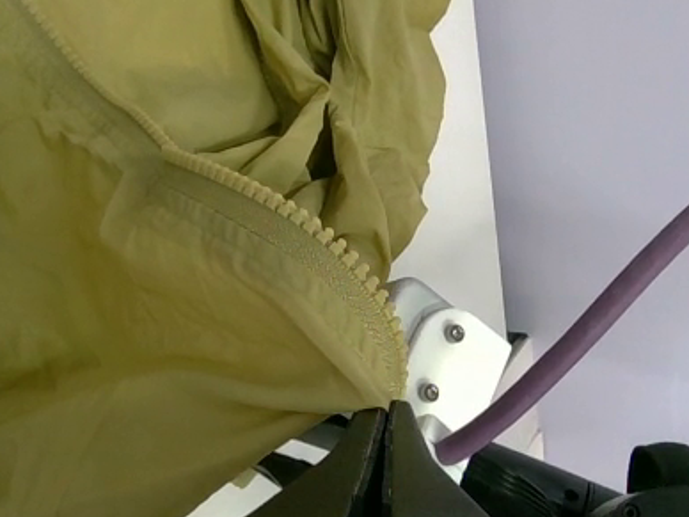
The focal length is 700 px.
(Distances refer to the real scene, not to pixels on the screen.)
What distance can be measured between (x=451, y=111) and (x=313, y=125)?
28.8 cm

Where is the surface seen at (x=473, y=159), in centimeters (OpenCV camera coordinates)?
(12.4, -9.4, 66.8)

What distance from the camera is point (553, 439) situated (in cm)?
82.2

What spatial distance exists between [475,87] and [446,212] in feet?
0.440

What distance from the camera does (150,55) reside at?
323 millimetres

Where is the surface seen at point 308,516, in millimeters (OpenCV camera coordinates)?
(-4, 31, 83)

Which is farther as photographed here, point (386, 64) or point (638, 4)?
point (638, 4)

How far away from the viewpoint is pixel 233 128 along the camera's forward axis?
0.361 meters

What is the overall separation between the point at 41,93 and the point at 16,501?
0.140 metres

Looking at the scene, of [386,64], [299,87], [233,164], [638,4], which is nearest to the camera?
[233,164]

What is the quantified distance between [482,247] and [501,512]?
18.56 inches

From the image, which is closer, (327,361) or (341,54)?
(327,361)

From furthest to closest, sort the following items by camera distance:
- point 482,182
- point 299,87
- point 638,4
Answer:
point 482,182, point 638,4, point 299,87

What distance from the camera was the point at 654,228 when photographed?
2.181ft

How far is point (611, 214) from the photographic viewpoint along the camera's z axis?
2.242ft

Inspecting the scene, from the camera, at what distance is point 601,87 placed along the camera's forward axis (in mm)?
648

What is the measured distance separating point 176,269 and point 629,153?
1.878ft

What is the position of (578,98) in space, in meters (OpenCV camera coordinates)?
(0.224, -0.153, 0.662)

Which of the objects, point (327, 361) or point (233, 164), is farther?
point (233, 164)

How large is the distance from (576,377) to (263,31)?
22.44 inches

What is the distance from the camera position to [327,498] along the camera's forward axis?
0.089m

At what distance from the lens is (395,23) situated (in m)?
0.413

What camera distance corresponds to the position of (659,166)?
0.644 m
